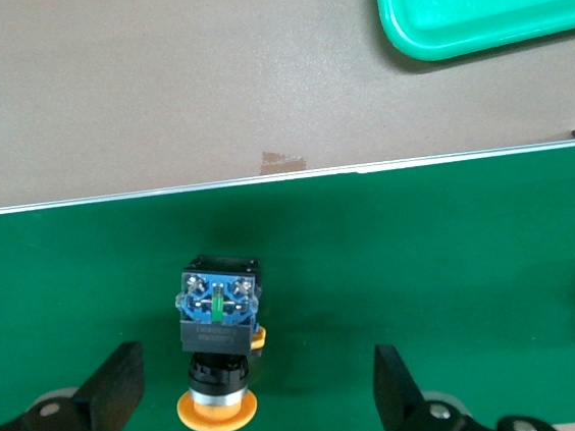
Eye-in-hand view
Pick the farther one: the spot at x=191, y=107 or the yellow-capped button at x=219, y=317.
Seen from the camera, of the spot at x=191, y=107 and the yellow-capped button at x=219, y=317 the further one is the spot at x=191, y=107.
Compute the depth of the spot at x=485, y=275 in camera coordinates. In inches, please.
The range from the camera to the spot at x=485, y=275 is 7.8 in.
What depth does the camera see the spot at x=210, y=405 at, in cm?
In this image, the depth of the spot at x=210, y=405 is roughly 16.0 cm.
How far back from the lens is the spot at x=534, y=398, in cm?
Looking through the camera, the spot at x=534, y=398 is about 20.9 cm away.
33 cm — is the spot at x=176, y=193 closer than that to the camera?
Yep
